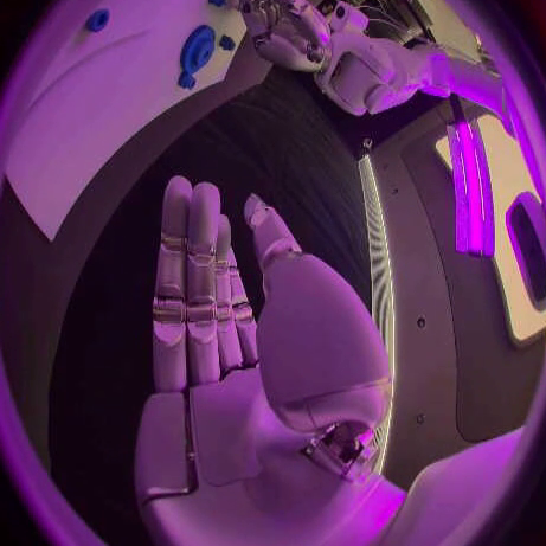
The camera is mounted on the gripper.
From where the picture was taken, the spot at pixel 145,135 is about 15.1 cm away.
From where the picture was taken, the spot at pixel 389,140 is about 192.2 cm away.
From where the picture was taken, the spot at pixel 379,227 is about 164.4 cm away.
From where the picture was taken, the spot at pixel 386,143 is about 195.4 cm away.
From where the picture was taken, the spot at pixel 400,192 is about 154.1 cm away.
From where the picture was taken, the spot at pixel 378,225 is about 165.8 cm away.
